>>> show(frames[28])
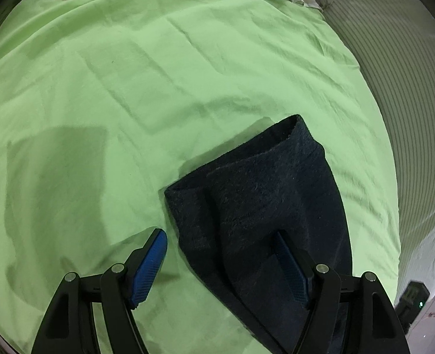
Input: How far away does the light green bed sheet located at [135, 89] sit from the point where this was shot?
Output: 115 millimeters.
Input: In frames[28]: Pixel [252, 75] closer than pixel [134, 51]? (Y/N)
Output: N.
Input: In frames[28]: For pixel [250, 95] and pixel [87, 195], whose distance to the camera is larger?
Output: Pixel [250, 95].
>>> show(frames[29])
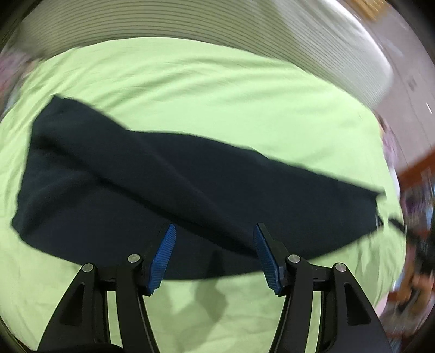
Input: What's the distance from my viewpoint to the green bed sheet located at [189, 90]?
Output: 247 millimeters.
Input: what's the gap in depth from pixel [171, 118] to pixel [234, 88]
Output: 43 millimeters.
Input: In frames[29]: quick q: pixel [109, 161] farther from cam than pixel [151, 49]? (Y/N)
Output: N.
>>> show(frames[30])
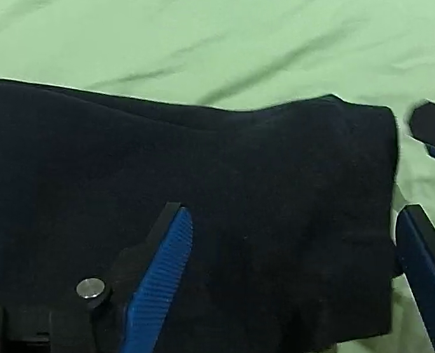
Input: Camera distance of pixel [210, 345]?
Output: 186 millimeters.
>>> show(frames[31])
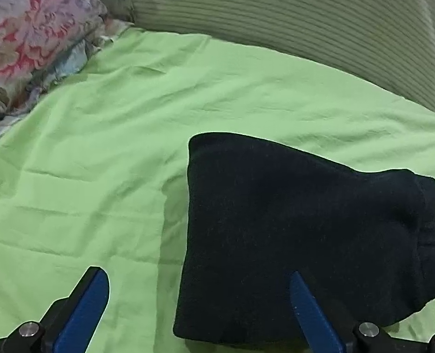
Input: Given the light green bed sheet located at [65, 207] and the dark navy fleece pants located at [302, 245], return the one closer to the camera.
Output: The dark navy fleece pants.
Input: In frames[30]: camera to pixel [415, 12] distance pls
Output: 343 millimeters.
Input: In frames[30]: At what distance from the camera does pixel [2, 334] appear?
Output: 72 millimeters.
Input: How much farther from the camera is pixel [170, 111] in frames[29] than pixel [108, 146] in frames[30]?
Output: 35 millimeters.
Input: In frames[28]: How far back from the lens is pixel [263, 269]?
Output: 127 millimeters.
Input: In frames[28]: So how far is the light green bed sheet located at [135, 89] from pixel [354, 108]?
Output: 295 millimeters.
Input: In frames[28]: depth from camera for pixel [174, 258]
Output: 124 millimeters.
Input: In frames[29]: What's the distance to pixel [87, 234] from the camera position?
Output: 149 millimeters.
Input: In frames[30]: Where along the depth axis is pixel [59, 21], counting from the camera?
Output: 251 millimeters.
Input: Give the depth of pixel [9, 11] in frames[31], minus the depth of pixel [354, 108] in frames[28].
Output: 45 millimeters.
